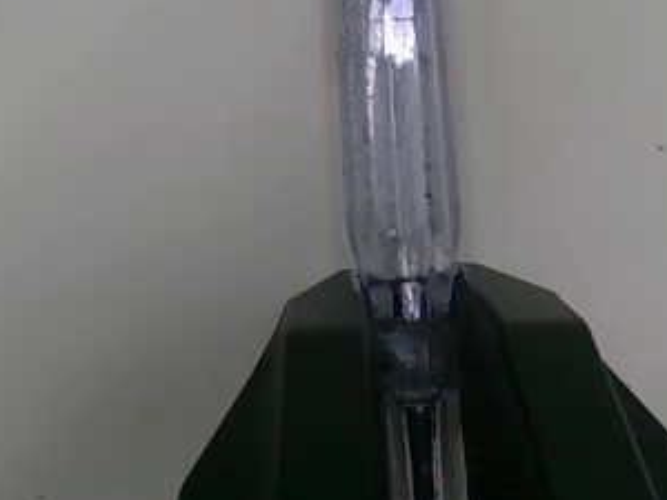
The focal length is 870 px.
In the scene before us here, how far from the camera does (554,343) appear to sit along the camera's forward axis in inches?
2.92

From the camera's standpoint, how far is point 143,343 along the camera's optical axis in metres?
0.100

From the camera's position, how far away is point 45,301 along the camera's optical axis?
4.01 inches

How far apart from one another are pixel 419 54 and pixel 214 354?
0.138 feet

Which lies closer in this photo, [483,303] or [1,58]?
[483,303]

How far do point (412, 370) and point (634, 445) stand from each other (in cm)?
3.0

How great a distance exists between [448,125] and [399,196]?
1.1 cm

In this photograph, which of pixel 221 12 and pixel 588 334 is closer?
pixel 588 334

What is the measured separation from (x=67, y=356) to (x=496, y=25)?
65 millimetres

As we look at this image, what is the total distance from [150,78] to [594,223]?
57mm

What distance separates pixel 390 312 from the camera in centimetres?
9.4

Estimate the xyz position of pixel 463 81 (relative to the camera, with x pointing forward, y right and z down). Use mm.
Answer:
(105, 16, -21)

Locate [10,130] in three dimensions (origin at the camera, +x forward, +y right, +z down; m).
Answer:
(0.106, -0.040, -0.015)

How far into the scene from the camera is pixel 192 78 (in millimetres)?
106

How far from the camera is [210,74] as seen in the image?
0.348ft

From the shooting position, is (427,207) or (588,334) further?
(427,207)

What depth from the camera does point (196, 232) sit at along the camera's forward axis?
4.04 inches

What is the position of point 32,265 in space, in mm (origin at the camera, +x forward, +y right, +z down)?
(103, -36, 2)

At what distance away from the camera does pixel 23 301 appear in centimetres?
10.2

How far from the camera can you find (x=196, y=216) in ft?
0.338
